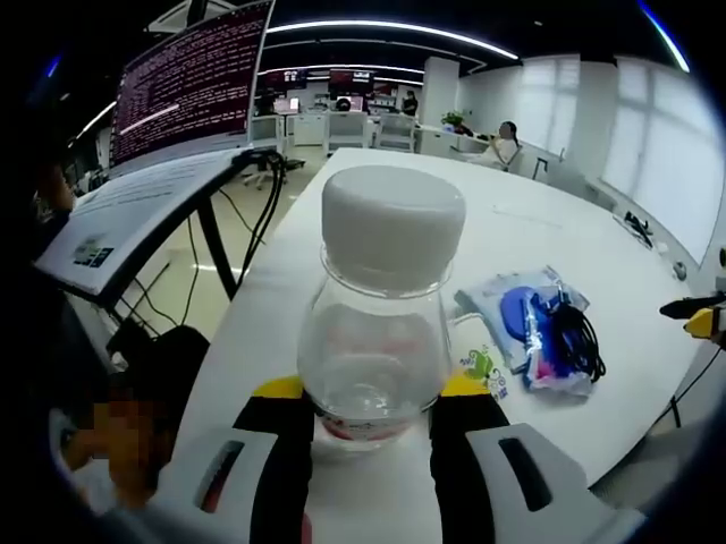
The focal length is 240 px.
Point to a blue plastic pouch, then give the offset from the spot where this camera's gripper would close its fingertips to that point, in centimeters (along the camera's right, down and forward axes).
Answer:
(516, 312), offset (17.7, -0.2, 12.4)

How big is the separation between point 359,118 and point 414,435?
2.812 meters

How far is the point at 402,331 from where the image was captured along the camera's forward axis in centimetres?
6.4

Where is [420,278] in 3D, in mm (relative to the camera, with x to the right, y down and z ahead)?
(12, 1, 56)

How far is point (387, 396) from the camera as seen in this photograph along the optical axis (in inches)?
2.74

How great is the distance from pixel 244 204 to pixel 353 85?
6.943 ft

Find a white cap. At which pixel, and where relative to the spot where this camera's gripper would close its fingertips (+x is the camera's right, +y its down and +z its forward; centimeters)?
(391, 227), offset (0.7, -6.0, -7.6)

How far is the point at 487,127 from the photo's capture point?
4.002 meters

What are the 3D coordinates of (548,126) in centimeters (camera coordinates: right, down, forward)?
(269.5, -221.9, 238.7)

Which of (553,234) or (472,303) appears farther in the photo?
(553,234)

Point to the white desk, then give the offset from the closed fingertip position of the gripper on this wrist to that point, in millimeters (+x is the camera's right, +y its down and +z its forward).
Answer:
(272, 306), offset (-106, -12, 125)

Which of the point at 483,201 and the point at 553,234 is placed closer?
the point at 553,234

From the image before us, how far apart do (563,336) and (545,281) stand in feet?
0.408

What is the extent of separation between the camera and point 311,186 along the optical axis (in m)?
0.548

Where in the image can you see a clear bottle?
[374,340]

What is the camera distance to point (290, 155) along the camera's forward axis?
3.765 metres

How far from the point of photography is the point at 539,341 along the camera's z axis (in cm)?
20.6

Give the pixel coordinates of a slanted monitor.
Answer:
(187,79)

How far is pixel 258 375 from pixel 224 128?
0.934ft

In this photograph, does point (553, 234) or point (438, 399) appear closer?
point (438, 399)

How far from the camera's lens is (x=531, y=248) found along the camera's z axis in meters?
0.403

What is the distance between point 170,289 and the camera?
4.146ft
